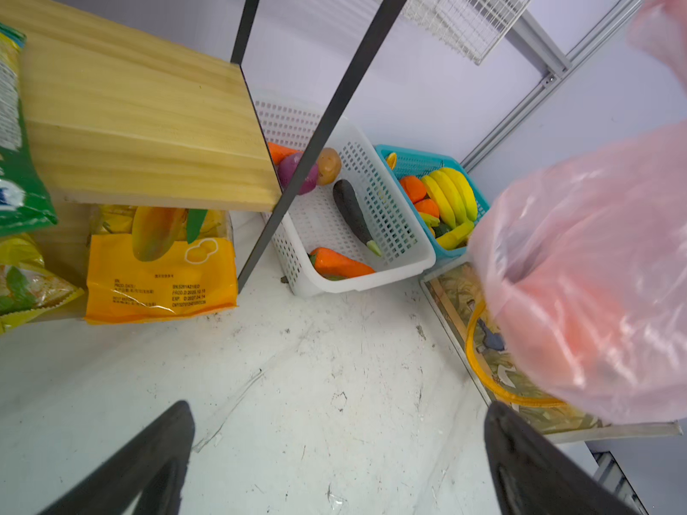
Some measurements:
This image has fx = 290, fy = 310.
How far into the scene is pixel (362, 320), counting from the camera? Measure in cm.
47.3

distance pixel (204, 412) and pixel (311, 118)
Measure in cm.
47.5

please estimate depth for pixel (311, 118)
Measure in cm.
54.8

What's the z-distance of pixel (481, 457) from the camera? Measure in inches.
17.9

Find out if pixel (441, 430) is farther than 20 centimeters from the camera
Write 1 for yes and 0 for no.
1

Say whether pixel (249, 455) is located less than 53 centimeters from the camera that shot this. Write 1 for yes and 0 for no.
1

